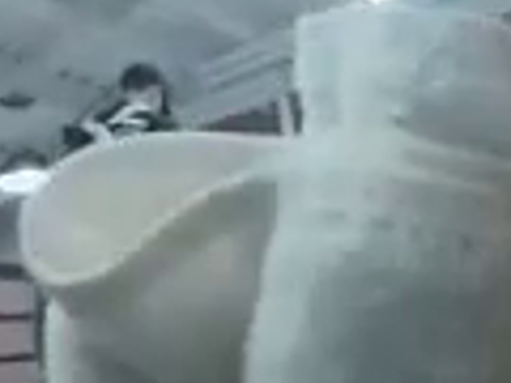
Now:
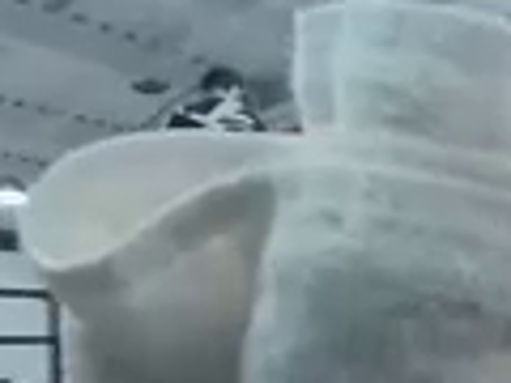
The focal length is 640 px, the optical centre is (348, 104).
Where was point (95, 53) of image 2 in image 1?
out of view
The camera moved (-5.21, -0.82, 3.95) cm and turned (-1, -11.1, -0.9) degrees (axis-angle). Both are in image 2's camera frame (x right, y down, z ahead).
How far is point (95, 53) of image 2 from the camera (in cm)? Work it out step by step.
Match in image 1: out of view, so can't triangulate
Estimated depth ≈ 488.9 cm
